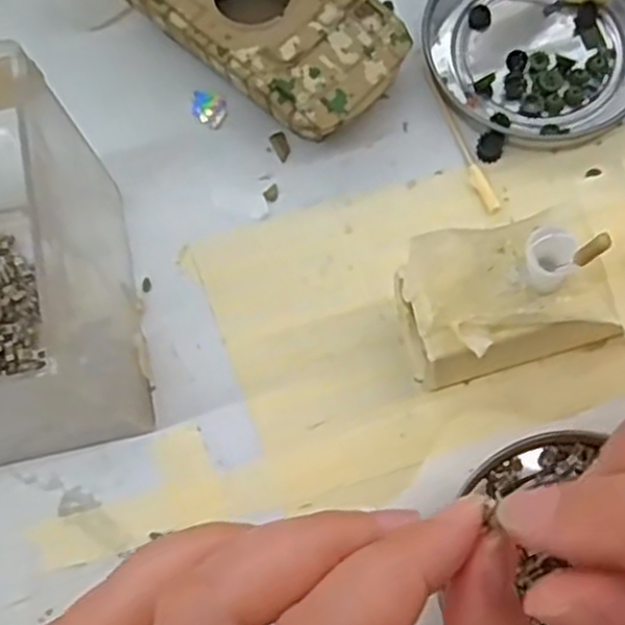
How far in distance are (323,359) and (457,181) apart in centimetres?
7.5

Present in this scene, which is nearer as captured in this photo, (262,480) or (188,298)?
(262,480)

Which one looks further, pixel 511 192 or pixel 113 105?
pixel 113 105

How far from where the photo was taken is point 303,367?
0.25 metres

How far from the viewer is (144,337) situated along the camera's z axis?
10.30 inches

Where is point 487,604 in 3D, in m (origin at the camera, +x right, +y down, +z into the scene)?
(0.033, 0.056, 0.145)

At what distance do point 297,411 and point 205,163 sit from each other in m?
0.09

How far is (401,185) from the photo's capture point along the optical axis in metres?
0.27

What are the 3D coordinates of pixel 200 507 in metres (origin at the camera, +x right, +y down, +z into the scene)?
(-0.033, 0.059, 0.241)

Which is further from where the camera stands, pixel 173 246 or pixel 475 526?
pixel 173 246

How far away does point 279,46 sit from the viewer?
0.866ft

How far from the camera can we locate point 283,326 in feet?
0.85

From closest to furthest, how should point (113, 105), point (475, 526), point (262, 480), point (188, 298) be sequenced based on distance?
point (475, 526), point (262, 480), point (188, 298), point (113, 105)

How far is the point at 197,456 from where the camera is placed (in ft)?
0.81

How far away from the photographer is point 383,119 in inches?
10.94

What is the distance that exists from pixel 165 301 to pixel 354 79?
0.09 m

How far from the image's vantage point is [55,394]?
249 mm

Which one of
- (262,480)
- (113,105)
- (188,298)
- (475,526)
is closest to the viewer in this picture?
(475,526)

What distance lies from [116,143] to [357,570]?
0.649 ft

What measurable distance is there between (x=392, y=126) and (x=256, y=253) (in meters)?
0.06

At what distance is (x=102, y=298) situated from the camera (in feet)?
0.87

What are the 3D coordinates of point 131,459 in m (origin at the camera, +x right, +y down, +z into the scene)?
(-0.054, 0.045, 0.250)

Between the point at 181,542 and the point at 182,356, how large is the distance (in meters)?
0.11
